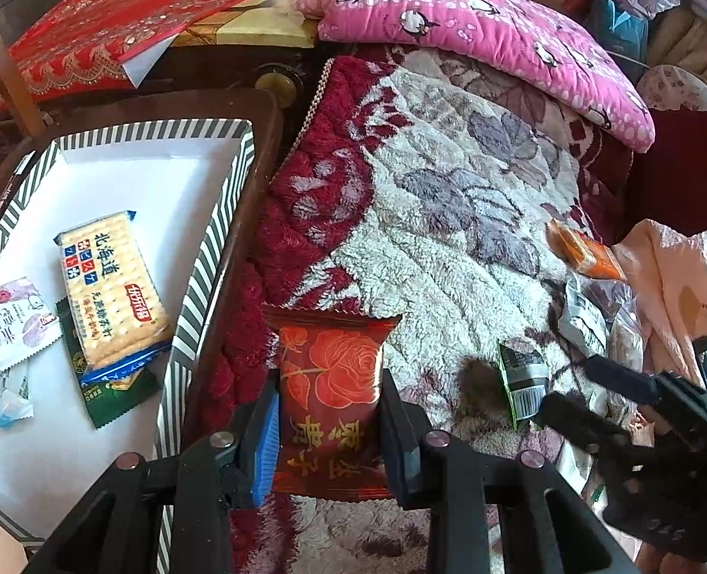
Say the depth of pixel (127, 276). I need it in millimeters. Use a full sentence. Pixel (127, 276) appears at a camera distance of 157 mm.
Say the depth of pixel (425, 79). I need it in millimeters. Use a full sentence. Pixel (425, 79) appears at a camera distance of 330 mm.
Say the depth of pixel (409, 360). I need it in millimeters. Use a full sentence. Pixel (409, 360) appears at a camera distance of 204 mm.
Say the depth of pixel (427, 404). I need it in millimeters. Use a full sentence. Pixel (427, 404) appears at a camera distance of 191 mm.
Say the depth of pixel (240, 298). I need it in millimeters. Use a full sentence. Pixel (240, 298) appears at a camera distance of 218 mm.
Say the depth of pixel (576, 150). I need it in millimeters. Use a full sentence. Pixel (576, 150) appears at a camera distance of 379 mm.
